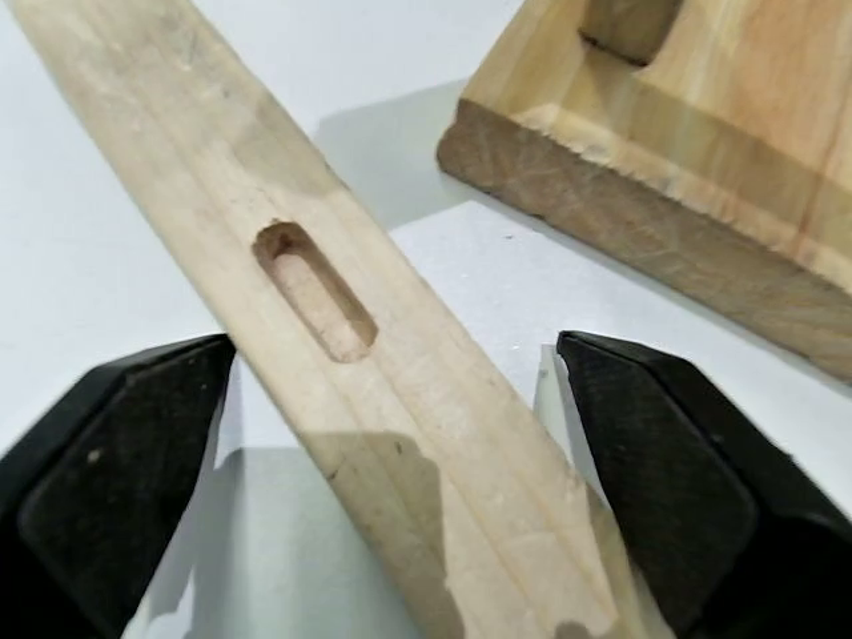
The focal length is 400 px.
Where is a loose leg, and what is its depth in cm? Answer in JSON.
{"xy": [401, 426], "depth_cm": 8.0}
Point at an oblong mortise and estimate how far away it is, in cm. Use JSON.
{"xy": [313, 292], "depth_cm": 9.2}
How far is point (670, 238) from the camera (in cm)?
9.8
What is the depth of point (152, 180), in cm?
9.3
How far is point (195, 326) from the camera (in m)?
0.103
